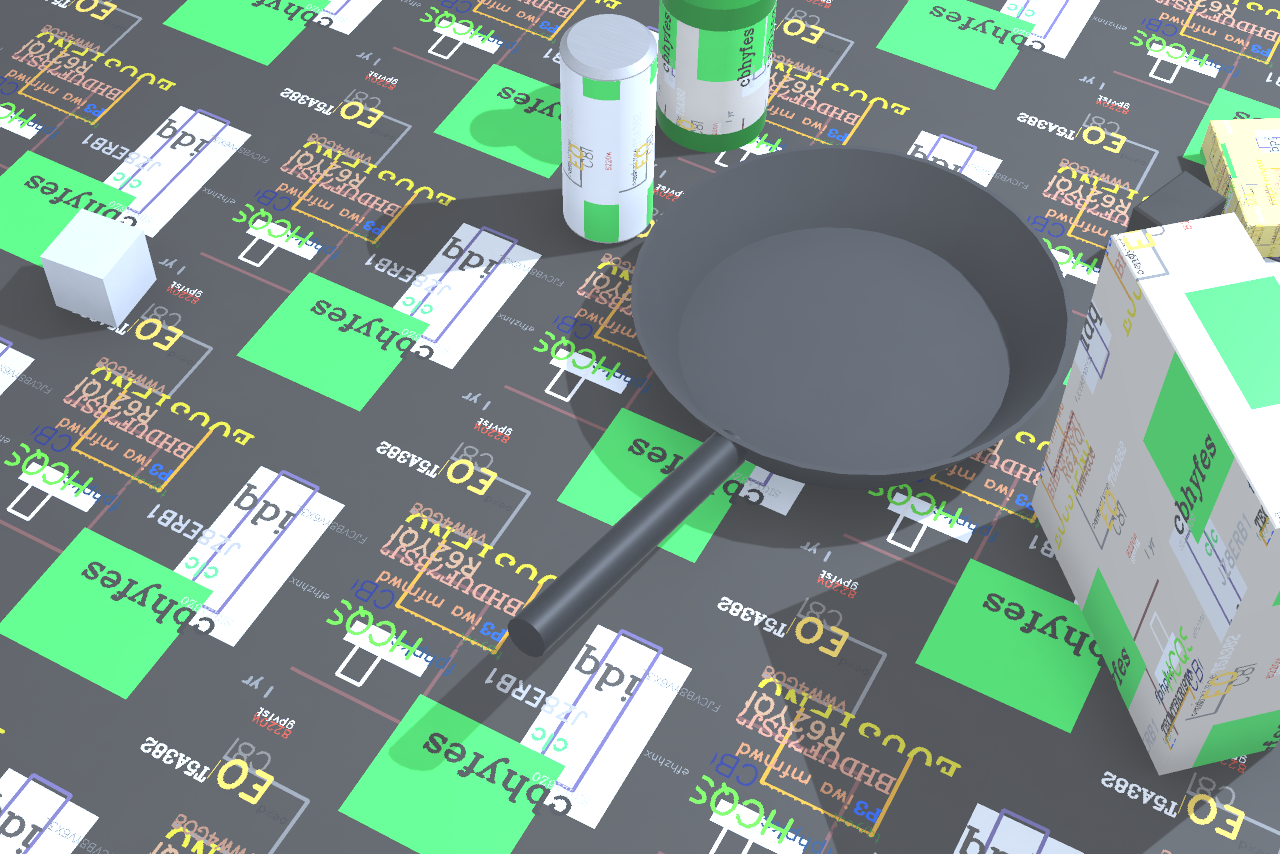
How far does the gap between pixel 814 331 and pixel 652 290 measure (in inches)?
3.78

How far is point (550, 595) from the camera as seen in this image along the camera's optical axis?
908 millimetres

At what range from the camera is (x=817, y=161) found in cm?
113.6

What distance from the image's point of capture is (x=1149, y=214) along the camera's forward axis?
1112 mm

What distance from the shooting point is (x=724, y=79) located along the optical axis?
3.767ft

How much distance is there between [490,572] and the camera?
1.00 metres

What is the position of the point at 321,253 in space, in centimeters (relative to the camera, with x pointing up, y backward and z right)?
(10.1, -113.8, -18.6)

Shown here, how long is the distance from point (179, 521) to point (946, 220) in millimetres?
464

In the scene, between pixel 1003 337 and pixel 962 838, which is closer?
pixel 962 838

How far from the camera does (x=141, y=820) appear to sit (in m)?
0.91

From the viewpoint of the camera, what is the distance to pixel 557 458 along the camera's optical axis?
1048 mm

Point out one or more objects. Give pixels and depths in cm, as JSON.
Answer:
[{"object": "cube", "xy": [99, 267], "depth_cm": 107.3}, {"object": "box", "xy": [1177, 487], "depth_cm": 85.4}]

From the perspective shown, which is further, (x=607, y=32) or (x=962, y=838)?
(x=607, y=32)

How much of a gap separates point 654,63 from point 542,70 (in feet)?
0.65

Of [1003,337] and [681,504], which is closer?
[681,504]

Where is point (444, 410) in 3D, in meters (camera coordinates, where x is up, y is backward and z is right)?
(0.009, -1.067, -0.107)

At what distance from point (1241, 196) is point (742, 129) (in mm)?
296

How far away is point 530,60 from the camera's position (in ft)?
4.08
